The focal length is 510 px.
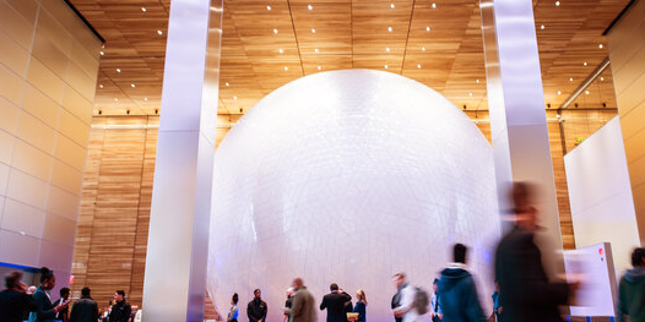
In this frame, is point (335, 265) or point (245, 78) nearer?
point (335, 265)

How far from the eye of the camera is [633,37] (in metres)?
13.0

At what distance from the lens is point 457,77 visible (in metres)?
17.3

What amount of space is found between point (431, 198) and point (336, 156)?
166 cm

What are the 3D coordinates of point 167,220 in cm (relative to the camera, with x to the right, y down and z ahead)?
(-171, 66, 574)

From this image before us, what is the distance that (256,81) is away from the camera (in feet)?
58.2

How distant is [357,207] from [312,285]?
140 cm

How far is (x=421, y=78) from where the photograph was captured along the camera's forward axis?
17395 millimetres

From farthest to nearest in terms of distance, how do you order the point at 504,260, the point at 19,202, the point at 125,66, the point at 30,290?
1. the point at 125,66
2. the point at 19,202
3. the point at 30,290
4. the point at 504,260

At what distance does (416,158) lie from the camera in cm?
829

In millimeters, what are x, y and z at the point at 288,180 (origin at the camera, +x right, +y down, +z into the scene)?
(-542, 318, 8320)

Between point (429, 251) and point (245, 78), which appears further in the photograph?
point (245, 78)

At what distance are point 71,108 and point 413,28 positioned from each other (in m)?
9.43

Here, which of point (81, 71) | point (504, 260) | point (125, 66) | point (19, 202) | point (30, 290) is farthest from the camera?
point (125, 66)

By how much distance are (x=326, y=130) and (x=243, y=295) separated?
308 cm

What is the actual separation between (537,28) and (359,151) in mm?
8591

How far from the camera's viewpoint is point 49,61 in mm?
12481

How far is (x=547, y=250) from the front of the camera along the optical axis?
260 centimetres

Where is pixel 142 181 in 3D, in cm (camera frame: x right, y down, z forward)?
(-692, 80, 2010)

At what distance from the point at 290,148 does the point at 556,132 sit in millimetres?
14846

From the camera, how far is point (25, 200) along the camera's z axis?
1152 cm

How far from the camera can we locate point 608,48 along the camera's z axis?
47.2 feet

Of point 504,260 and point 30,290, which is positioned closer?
point 504,260
